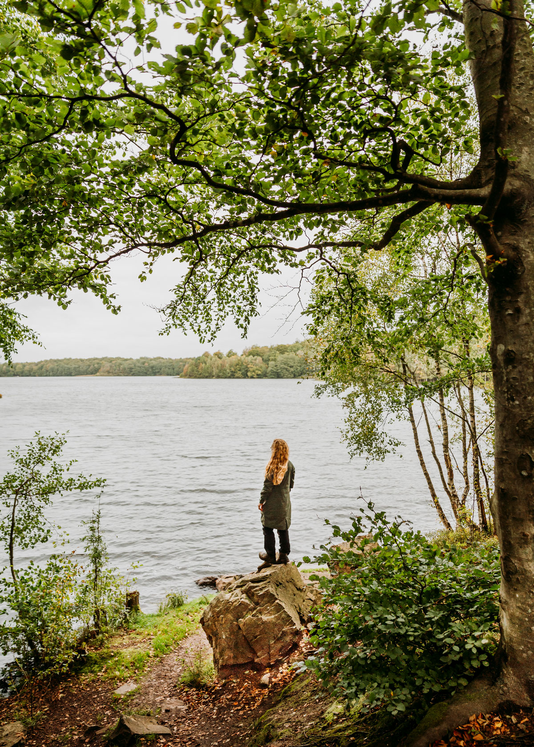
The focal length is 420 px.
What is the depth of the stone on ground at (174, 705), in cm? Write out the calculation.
Endpoints: (161, 707), (187, 707)
Physical size ≈ 40.9 cm
Size in the image = 187 - 161 = 26 px
Depth = focal length * physical size / size in the image = 420 * 40.9 / 26 = 660.7 cm
